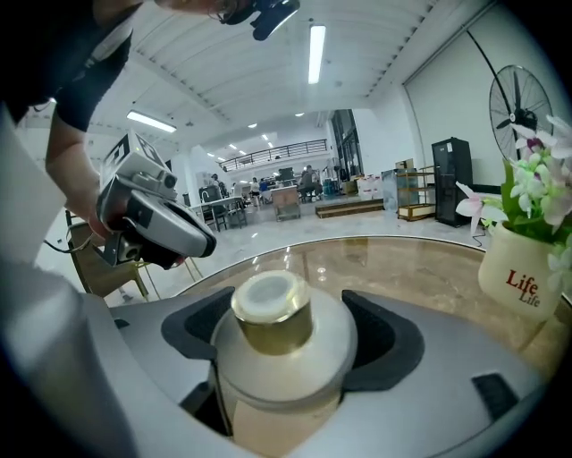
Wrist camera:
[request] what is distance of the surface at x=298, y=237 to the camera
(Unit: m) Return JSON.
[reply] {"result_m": 1.9}
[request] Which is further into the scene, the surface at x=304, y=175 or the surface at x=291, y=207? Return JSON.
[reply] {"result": "surface at x=304, y=175"}
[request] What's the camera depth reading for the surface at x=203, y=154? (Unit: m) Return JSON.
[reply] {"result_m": 4.3}
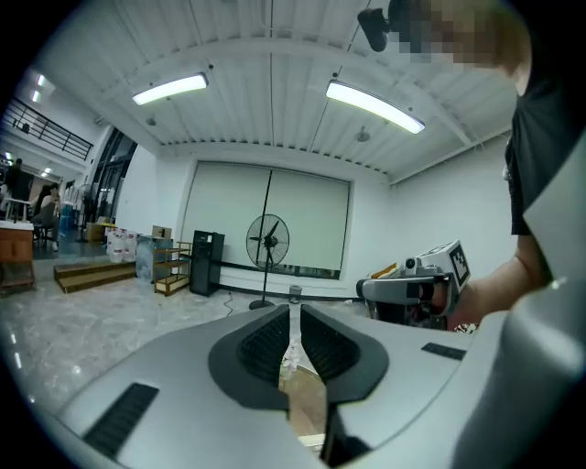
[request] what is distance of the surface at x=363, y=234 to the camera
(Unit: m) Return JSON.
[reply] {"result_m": 2.7}
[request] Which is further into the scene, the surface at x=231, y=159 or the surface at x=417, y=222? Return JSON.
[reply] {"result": "surface at x=231, y=159"}
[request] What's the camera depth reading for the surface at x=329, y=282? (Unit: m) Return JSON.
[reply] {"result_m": 2.7}
